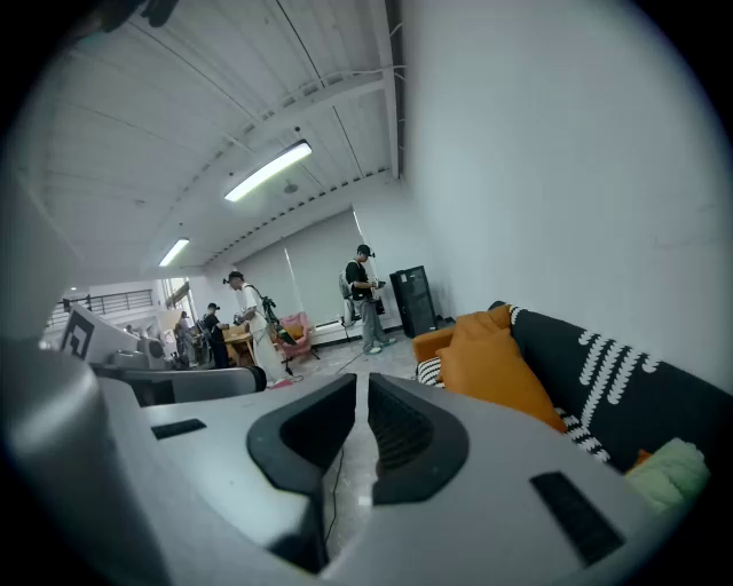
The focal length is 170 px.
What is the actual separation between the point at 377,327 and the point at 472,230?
1.89 meters

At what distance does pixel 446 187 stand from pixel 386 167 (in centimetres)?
187.1

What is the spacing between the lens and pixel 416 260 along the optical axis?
2.88m

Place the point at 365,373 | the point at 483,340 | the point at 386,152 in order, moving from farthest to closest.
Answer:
the point at 386,152 > the point at 365,373 > the point at 483,340

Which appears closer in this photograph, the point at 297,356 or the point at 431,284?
the point at 431,284

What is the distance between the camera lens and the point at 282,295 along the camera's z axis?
3620mm

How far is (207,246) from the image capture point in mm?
2982

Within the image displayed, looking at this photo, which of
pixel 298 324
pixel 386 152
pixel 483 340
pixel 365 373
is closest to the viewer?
pixel 483 340

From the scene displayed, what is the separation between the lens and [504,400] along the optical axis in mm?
426

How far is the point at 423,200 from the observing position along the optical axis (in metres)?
2.17

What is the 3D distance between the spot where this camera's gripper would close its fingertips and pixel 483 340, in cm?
81.8

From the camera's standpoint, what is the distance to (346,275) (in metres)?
2.41

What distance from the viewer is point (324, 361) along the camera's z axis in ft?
8.87

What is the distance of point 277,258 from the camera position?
3515mm

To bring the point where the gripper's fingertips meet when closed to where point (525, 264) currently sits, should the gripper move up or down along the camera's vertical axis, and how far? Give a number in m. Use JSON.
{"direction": "up", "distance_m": 0.184}

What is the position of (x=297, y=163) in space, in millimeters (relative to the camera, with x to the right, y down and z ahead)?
(-947, -1721, 1931)

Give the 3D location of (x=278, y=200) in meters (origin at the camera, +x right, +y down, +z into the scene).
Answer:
(-1.571, -1.593, 2.677)

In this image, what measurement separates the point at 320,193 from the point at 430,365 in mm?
3267

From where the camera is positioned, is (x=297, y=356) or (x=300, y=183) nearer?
(x=300, y=183)

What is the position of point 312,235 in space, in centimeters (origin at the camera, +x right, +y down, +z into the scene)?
(-112.5, -112.6, 333.8)

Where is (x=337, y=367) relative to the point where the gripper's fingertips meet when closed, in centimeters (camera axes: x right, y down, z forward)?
(-42.8, 106.2, 224.1)

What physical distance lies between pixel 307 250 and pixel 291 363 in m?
2.25

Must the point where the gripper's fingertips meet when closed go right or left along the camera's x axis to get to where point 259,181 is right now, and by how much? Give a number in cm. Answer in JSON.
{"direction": "left", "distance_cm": 122.3}

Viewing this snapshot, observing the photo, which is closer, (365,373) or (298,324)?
(365,373)

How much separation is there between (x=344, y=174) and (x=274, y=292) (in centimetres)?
283.6

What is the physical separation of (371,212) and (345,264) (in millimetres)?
1101

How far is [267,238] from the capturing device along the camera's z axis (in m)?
3.36
